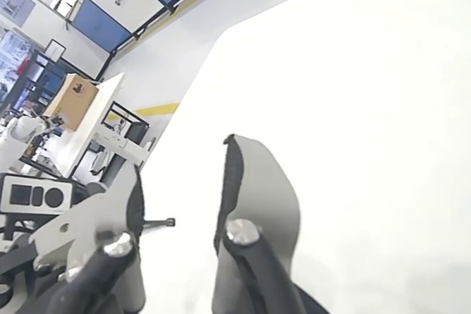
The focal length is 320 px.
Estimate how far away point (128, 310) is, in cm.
8.8
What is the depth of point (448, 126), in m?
0.241
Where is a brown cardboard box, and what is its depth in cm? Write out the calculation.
Position in the image: (70, 104)
Endpoints: (61, 118), (85, 78)
Apparent span = √((85 − 61)² + (118 − 78)²) = 47 px
Real span ≈ 30.1 cm
Distance from the camera = focal length × real span / apparent span = 320 × 30.1 / 47 = 204.9 cm
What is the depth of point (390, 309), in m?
0.215
